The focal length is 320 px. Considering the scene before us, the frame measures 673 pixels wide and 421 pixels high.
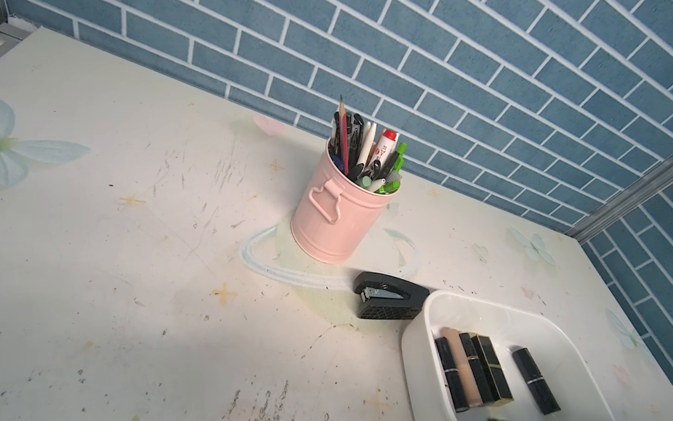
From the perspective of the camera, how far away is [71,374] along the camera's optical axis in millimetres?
220

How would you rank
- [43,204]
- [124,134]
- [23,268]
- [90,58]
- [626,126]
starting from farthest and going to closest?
[626,126], [90,58], [124,134], [43,204], [23,268]

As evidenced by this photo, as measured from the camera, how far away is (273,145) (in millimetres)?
508

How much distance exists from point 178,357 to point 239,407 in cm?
6.5

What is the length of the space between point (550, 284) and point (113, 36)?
0.84 metres

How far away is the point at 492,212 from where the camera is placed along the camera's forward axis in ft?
2.29

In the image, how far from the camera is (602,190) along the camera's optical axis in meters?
0.76

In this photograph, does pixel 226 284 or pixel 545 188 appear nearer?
pixel 226 284

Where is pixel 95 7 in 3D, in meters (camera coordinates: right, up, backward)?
(-0.341, 0.264, -0.479)

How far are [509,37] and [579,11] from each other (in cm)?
9.5

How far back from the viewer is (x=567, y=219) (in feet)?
2.69

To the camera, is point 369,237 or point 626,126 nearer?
point 369,237

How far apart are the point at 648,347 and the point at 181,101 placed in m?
0.99

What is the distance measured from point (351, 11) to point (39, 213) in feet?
1.48

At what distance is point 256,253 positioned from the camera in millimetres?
360

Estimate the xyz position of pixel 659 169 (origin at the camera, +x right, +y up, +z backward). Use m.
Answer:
(0.693, 0.078, -0.722)

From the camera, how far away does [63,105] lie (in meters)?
0.38

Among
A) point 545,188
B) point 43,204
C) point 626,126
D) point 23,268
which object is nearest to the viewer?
point 23,268

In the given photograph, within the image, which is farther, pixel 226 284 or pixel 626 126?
pixel 626 126

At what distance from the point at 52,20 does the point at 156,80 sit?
0.16 metres

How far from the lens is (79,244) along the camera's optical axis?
0.28 meters

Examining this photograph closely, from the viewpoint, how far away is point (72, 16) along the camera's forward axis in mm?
483

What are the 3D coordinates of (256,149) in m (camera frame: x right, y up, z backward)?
(-0.120, 0.081, -0.484)
